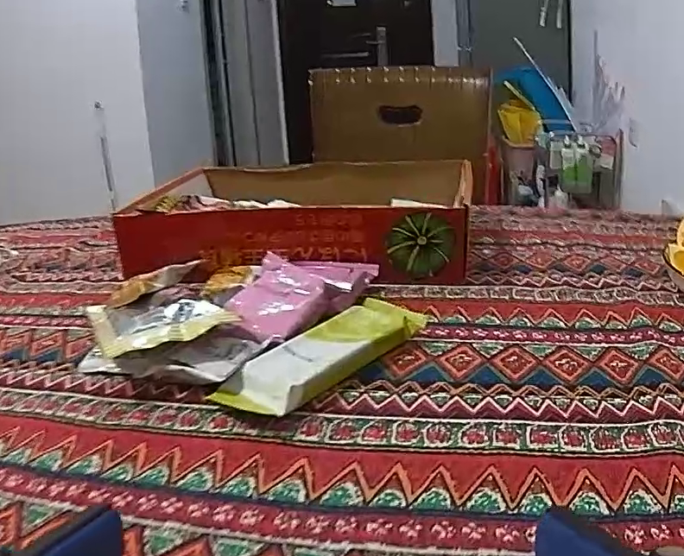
In the depth comparison of the surface at x=93, y=392 and the surface at x=521, y=176, the closer one is the surface at x=93, y=392.
Along the camera's viewing axis, the surface at x=228, y=92 is 4.09 m out.
Compared with the surface at x=531, y=46, the surface at x=250, y=60 is farther from the lens by 1.46 m.
Depth-wise, of the surface at x=18, y=165 and the surface at x=347, y=288, the nearer is the surface at x=347, y=288.
Taking depth into account, the surface at x=228, y=92 and the surface at x=93, y=392 are 3.96 m apart.
